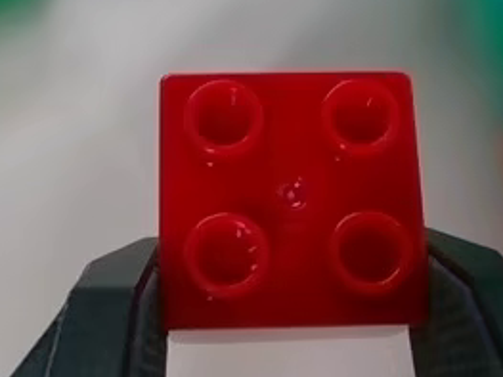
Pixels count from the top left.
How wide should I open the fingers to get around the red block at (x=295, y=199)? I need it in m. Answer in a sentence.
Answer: To grasp the red block at (x=295, y=199), the gripper must open about 0.03 metres.
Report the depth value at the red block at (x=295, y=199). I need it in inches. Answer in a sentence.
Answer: Looking through the camera, the red block at (x=295, y=199) is about 4 inches away.
